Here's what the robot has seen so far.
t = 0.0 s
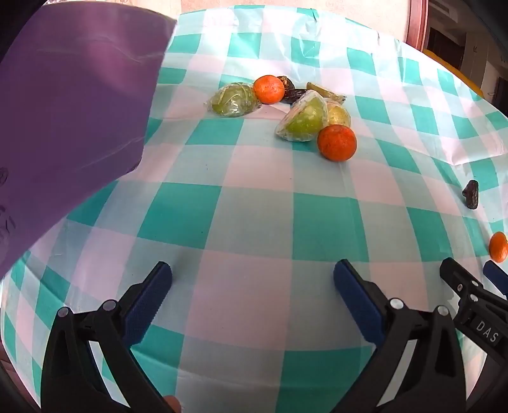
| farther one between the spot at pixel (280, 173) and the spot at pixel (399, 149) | the spot at pixel (399, 149) |
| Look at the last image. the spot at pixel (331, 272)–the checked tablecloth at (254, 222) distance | 6.2 cm |
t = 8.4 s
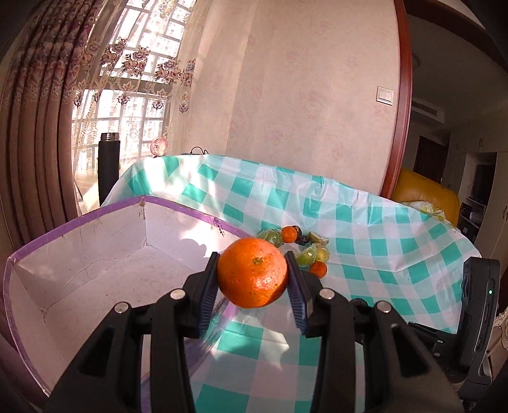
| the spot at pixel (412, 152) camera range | 309.9 cm |
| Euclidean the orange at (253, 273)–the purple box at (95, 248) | 32.2 cm |
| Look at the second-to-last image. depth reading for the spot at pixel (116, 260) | 11.5 cm |
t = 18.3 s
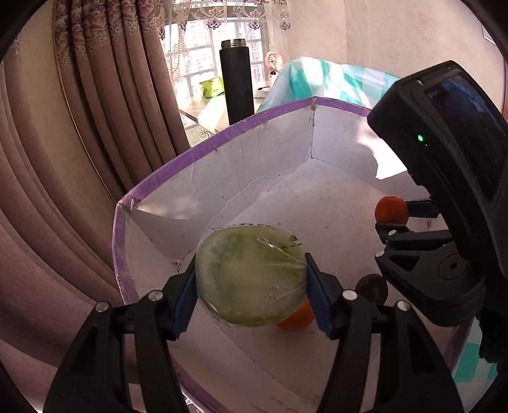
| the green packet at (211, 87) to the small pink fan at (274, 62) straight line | 30.6 cm |
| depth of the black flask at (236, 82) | 36.3 cm |
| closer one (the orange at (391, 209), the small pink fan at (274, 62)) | the orange |
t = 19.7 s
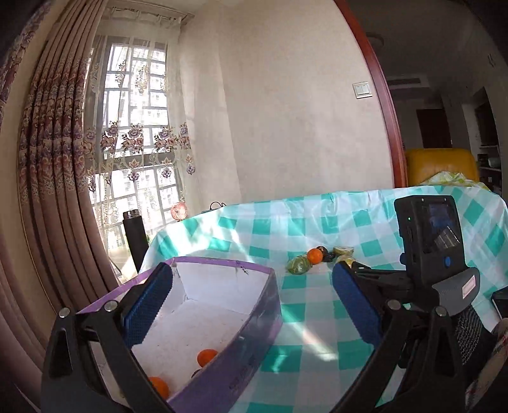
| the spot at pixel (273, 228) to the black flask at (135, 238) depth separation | 12.5 cm |
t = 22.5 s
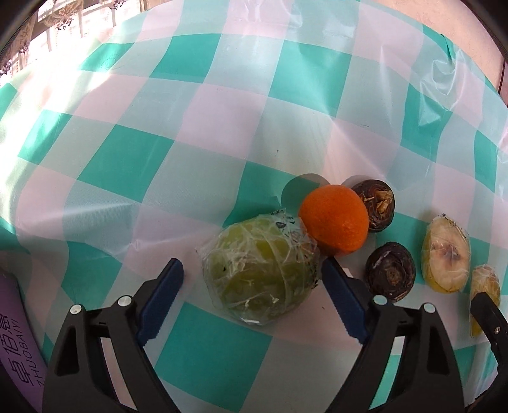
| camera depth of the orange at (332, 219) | 10.0 cm |
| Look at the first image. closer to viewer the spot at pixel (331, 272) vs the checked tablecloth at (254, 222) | the spot at pixel (331, 272) |
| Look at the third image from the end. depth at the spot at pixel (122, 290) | 7.9 cm |
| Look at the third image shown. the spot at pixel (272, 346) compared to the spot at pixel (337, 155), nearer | the spot at pixel (272, 346) |
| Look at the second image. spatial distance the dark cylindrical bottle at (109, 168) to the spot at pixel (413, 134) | 490.9 cm |
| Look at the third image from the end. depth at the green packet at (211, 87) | 75.3 cm |
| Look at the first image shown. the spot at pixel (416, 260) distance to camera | 11.2 cm |
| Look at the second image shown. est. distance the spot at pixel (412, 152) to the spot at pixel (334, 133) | 387.0 cm |
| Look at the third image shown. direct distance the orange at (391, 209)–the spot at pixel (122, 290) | 21.8 cm |
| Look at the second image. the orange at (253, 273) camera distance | 9.4 cm |
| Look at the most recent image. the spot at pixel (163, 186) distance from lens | 11.8 cm |
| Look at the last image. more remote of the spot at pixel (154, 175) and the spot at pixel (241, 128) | the spot at pixel (241, 128) |
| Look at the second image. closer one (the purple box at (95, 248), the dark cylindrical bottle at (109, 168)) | the purple box |
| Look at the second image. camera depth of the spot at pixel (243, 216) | 52.4 cm |
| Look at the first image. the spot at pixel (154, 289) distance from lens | 8.6 cm |
